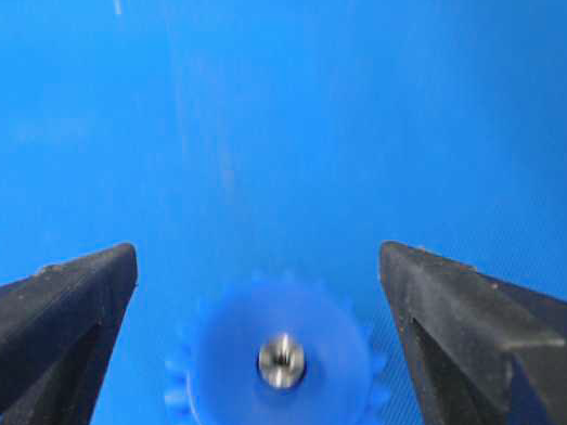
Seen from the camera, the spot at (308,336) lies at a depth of 18cm.
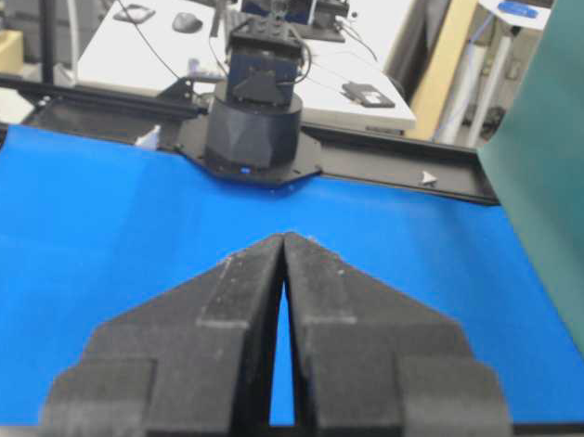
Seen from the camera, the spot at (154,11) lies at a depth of 144cm.
